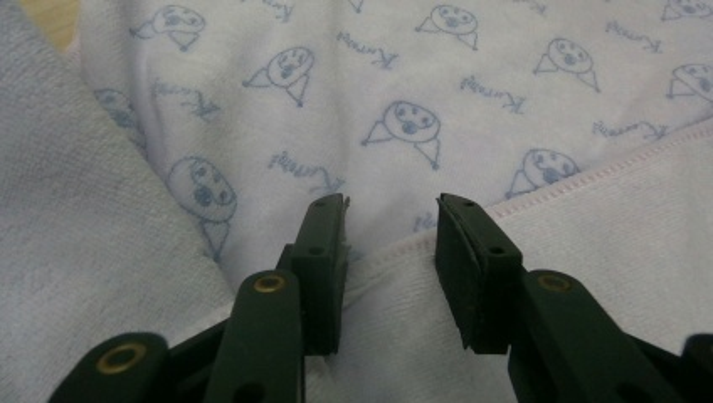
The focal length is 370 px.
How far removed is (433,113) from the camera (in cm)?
15.2

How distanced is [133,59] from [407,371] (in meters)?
0.141

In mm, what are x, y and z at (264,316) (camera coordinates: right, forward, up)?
(-16, 62, -19)

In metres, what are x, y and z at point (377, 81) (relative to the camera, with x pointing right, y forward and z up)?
(0.009, 0.157, 0.052)

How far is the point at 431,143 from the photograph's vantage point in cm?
14.3

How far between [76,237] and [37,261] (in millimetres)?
10

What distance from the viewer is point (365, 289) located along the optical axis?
101 millimetres

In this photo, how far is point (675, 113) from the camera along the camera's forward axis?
0.563 ft

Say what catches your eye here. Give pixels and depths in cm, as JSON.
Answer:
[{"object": "pink-stitched hem", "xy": [591, 173], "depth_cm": 14.5}]

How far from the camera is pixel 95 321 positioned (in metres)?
0.086

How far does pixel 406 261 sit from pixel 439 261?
0.010m

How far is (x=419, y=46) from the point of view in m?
0.170

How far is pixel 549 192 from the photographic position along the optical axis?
134 mm

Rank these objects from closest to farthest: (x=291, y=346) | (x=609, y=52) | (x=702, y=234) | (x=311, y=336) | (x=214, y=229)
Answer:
(x=291, y=346) < (x=311, y=336) < (x=214, y=229) < (x=702, y=234) < (x=609, y=52)

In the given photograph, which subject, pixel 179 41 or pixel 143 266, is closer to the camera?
pixel 143 266

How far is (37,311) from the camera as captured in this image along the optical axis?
86mm

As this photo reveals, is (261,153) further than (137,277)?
Yes

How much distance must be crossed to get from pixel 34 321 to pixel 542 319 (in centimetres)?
11.0
